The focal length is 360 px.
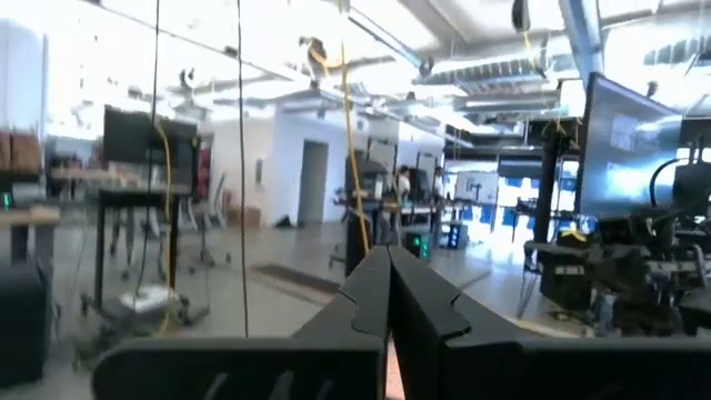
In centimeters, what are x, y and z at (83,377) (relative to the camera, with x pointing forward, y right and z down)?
(186.2, -143.7, 90.7)

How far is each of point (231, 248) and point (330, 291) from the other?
2031 mm

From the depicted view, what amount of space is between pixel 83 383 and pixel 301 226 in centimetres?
477.1

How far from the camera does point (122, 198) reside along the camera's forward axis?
245.1 centimetres

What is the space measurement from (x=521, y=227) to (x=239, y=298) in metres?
4.05

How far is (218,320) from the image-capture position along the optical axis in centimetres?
275.2

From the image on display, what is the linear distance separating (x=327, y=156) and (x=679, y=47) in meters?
4.85

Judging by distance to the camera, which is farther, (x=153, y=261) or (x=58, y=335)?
(x=153, y=261)

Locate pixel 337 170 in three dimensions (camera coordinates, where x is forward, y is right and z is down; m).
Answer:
(6.604, -0.389, -0.609)

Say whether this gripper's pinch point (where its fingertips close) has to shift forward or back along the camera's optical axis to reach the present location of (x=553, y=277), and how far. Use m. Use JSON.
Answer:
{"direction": "forward", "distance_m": 0.456}

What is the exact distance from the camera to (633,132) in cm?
119.4

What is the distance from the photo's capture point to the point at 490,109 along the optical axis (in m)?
5.33

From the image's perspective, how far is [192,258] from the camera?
429.1 cm

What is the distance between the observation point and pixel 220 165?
18.324 feet

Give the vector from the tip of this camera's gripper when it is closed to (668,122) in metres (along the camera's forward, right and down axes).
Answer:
(1.227, 1.153, -0.324)

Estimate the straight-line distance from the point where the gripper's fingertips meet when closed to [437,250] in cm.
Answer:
559.4

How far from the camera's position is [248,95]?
5.98m

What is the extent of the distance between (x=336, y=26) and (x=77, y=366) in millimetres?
3932

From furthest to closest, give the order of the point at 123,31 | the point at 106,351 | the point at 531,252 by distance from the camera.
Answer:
the point at 123,31, the point at 106,351, the point at 531,252

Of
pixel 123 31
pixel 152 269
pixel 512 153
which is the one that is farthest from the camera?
pixel 512 153

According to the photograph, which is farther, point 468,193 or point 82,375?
point 468,193

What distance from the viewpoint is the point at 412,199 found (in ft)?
17.05

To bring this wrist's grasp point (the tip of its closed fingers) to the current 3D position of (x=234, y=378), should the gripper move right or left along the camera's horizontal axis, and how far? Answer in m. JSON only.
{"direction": "left", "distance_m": 0.022}

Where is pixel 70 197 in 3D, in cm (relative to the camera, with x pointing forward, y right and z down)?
(352.3, -285.0, -6.6)

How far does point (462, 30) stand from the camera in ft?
12.68

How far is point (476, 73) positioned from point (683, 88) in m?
2.11
